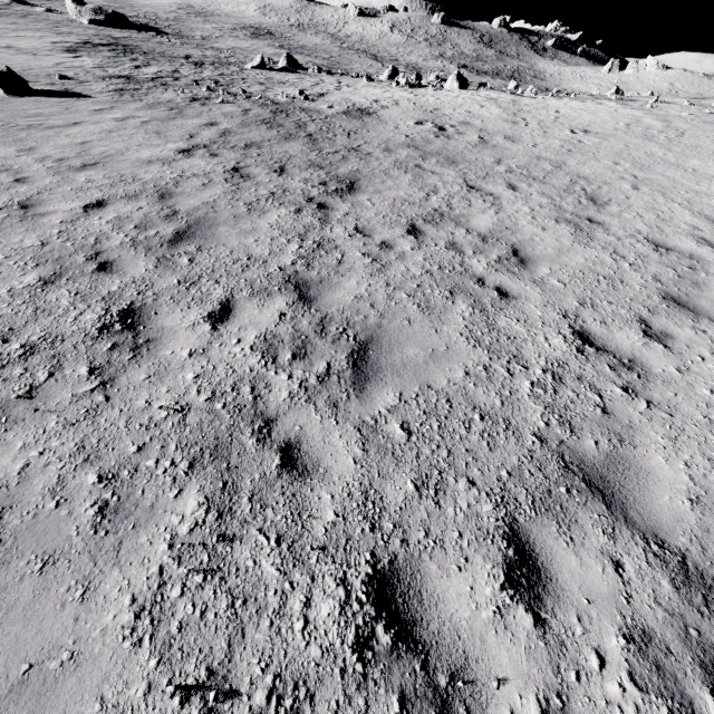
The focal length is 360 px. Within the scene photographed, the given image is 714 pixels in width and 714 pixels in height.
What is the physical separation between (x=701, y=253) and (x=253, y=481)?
8831mm

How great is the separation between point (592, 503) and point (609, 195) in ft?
29.2

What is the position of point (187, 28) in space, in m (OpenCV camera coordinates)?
(-27.19, -52.86, 57.44)

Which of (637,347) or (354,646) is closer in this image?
(354,646)

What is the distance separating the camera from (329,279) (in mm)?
5344

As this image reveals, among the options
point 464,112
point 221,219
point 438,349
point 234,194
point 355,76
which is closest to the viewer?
point 438,349

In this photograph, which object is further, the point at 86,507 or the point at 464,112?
the point at 464,112

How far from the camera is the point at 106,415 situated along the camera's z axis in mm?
3322

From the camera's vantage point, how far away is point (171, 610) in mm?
2334

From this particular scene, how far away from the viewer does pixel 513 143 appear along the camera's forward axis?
1249cm

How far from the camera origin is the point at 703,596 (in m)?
2.63

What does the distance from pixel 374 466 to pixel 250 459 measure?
1095 mm

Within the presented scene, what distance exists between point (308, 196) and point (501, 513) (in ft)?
23.2

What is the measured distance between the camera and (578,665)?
2.29 m

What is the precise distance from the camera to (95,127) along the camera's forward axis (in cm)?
1028

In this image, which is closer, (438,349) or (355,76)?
(438,349)

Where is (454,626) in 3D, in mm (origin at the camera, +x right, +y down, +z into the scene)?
(654, 1804, 2391)

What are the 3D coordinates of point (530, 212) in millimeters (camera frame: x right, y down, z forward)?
(3857, -3212, 7938)

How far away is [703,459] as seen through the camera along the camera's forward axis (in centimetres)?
349

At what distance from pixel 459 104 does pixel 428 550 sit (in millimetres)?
22191

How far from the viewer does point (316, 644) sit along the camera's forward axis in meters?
2.27

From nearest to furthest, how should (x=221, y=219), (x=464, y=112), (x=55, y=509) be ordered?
1. (x=55, y=509)
2. (x=221, y=219)
3. (x=464, y=112)

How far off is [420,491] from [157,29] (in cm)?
7474
